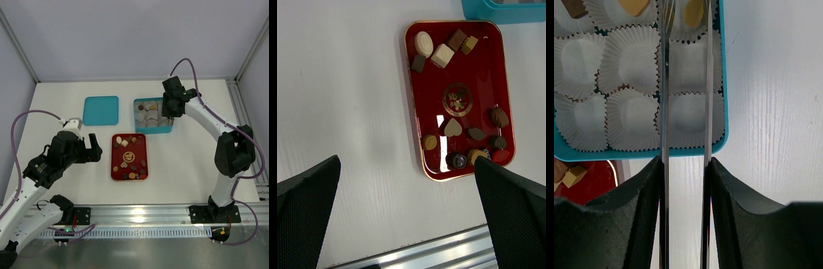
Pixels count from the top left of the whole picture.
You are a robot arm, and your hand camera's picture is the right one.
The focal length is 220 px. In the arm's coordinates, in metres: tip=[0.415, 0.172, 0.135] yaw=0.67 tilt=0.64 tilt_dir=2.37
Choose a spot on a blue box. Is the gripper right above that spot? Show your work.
Blue box: at (621, 155)
Spot straight below the gripper: (696, 127)
Error right in the image ≈ -0.074 m
Error up in the image ≈ -0.023 m
Image right, in the arm's axes = (cos(yaw), sin(yaw)) = (cos(0.67), sin(0.67)) = (0.784, 0.621)
Image up, in the arm's axes = (-sin(yaw), cos(yaw)) = (-0.621, 0.784)
Move = error right * image right + error up * image up = -0.074 * (0.784, 0.621) + (-0.023) * (-0.621, 0.784) = (-0.044, -0.064) m
New position = tip + move = (0.415, 0.172) + (-0.044, -0.064) = (0.371, 0.108) m
Distance to move = sqrt((-0.044)^2 + (-0.064)^2) = 0.078 m
Lined up (within 0.02 m)? 0.078 >= 0.02, so no
